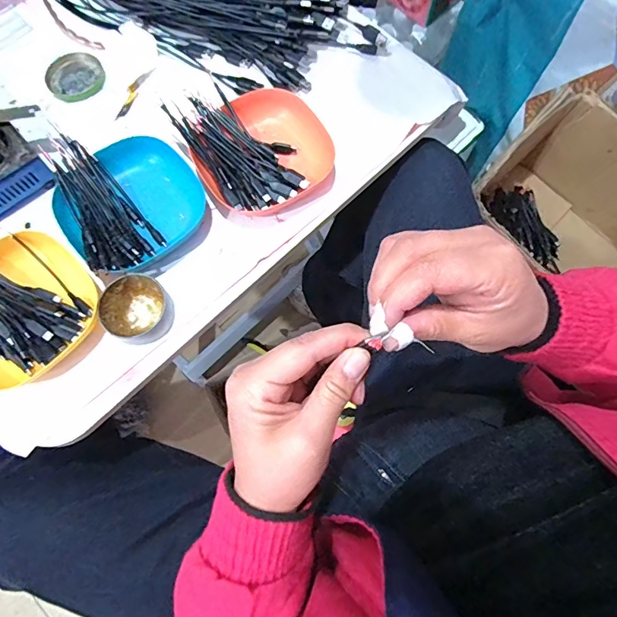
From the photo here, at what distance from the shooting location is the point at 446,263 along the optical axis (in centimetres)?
22.4

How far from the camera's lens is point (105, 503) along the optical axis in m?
0.43

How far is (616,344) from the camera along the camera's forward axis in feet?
0.94

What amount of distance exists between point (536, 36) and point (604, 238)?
0.36 m

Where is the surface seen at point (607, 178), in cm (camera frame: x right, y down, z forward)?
(48.0, -20.8, 69.2)

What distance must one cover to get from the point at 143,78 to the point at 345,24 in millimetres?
255

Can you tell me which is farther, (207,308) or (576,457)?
(207,308)

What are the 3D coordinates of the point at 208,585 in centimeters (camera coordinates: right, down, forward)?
(-5.8, 16.2, 25.2)

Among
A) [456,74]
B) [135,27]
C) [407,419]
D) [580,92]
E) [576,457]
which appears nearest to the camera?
[576,457]

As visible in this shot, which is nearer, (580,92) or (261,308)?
(580,92)

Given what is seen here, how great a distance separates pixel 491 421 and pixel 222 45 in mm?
519

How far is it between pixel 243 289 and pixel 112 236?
139 mm

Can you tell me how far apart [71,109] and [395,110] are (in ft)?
1.25

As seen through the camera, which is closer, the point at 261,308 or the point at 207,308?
the point at 207,308

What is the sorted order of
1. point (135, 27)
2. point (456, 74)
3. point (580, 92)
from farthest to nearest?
1. point (456, 74)
2. point (580, 92)
3. point (135, 27)

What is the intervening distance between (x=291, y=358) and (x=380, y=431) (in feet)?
0.70

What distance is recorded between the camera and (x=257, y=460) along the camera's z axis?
0.783ft

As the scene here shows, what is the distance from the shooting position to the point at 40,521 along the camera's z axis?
41.6 centimetres

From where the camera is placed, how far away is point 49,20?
0.55 metres

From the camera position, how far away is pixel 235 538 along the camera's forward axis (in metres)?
0.25

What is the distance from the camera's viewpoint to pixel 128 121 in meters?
0.50

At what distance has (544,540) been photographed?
211 millimetres

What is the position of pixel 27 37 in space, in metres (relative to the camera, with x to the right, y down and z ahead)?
(-0.355, -0.343, 0.546)
